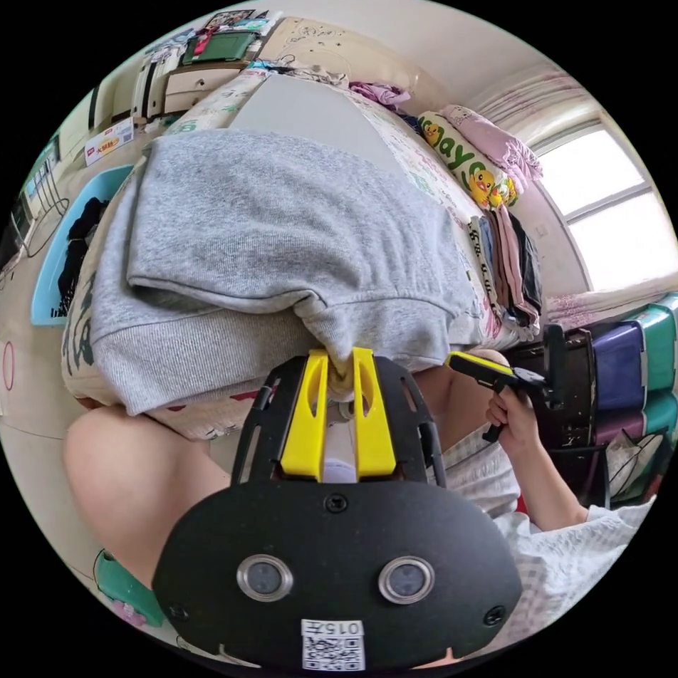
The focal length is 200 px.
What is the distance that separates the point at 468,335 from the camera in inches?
14.92

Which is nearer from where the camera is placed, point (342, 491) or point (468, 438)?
point (342, 491)

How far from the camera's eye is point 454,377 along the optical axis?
1.242ft

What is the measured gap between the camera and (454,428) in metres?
0.327

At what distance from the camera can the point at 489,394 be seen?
30.2 centimetres

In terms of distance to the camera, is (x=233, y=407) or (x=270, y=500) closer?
(x=270, y=500)

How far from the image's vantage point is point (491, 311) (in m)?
0.520

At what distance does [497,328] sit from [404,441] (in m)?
0.714

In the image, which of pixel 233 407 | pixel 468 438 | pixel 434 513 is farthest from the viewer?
pixel 468 438

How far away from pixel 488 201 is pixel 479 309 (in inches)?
46.73

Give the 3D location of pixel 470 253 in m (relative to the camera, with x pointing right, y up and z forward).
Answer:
(0.433, 0.286, 0.544)

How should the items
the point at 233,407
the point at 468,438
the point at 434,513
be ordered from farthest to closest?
the point at 468,438
the point at 233,407
the point at 434,513

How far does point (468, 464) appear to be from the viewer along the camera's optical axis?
262 millimetres

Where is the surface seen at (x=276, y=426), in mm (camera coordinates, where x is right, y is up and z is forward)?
(-25, -34, 72)

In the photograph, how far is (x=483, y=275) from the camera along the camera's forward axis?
0.561 m

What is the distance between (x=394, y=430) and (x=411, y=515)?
0.112 feet

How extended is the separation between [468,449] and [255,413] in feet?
1.229

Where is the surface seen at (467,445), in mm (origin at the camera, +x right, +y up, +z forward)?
(234, -191, 286)

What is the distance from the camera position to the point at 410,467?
0.057 metres

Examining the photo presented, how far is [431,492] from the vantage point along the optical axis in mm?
44

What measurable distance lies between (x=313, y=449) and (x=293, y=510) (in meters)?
0.025

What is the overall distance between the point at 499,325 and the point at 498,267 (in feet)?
0.672
